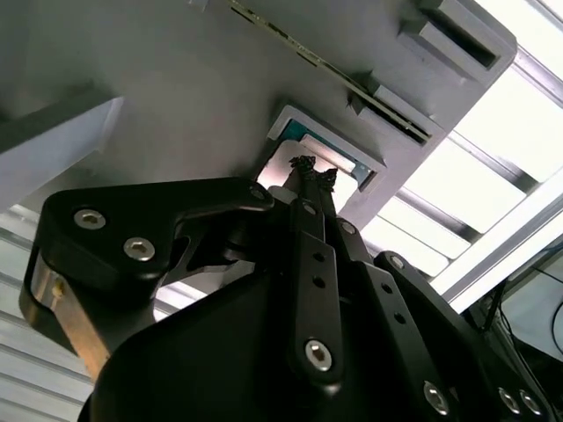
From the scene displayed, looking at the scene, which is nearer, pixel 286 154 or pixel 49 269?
pixel 49 269

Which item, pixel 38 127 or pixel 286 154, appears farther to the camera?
pixel 286 154

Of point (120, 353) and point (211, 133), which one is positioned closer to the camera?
point (120, 353)

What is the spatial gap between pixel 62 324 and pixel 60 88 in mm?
136

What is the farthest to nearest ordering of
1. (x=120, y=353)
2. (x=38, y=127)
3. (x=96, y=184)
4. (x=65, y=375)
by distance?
(x=65, y=375) > (x=96, y=184) > (x=38, y=127) > (x=120, y=353)

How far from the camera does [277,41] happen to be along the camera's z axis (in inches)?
5.95

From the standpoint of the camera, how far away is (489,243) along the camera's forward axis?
0.207 metres

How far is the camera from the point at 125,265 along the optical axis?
0.227 feet

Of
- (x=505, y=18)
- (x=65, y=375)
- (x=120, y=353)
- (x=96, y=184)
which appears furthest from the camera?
(x=65, y=375)

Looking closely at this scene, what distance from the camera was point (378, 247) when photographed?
0.212 m

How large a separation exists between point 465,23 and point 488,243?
134 millimetres

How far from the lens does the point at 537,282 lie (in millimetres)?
1100

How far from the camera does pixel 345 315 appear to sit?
88 mm

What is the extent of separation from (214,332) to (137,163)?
0.141 metres

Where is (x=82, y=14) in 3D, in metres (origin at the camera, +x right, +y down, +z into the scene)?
(-0.086, -0.084, 0.149)

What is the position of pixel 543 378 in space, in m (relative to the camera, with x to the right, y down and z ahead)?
(1.115, 0.718, 1.463)

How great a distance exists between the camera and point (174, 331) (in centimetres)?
6.3

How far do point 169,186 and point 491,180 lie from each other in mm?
170

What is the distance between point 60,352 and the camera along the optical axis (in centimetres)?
28.0

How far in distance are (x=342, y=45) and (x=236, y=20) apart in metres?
0.047

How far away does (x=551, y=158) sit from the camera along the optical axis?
0.179 meters

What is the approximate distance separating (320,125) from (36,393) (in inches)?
13.60

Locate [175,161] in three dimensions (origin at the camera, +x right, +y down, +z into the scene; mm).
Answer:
(-54, -25, 182)
